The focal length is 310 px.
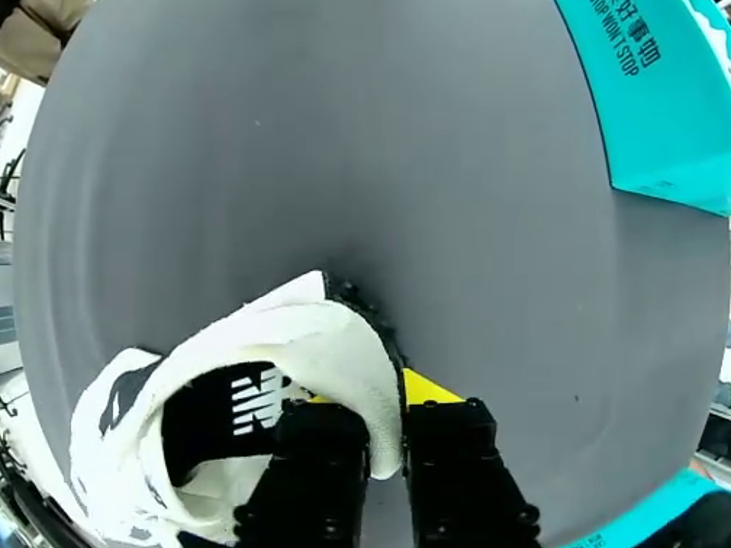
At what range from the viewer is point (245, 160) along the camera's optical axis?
0.586 ft

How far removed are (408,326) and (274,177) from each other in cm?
12.5

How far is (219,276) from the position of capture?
180 mm

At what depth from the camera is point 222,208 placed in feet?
0.59

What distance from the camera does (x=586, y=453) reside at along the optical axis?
18.7 cm

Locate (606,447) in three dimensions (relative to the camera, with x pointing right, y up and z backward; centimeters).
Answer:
(22.7, -17.3, -18.8)

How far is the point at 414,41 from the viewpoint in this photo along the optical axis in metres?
0.18

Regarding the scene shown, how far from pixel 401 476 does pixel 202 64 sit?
350 mm

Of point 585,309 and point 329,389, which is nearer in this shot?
point 329,389

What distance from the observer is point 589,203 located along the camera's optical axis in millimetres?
182

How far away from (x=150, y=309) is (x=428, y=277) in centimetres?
19.7

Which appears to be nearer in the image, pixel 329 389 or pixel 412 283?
pixel 329 389

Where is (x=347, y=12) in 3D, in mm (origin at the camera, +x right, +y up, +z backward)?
(-19, 207, -176)

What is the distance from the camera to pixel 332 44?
17.7 centimetres

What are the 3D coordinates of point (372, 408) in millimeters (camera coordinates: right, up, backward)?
(1, -40, -84)

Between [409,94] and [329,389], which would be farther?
[409,94]

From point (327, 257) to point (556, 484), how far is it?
0.28 m

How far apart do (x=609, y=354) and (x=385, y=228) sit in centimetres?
21.1

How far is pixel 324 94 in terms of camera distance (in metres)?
0.18

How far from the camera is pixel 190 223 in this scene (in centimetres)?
17.9

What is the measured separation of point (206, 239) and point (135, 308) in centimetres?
8.4
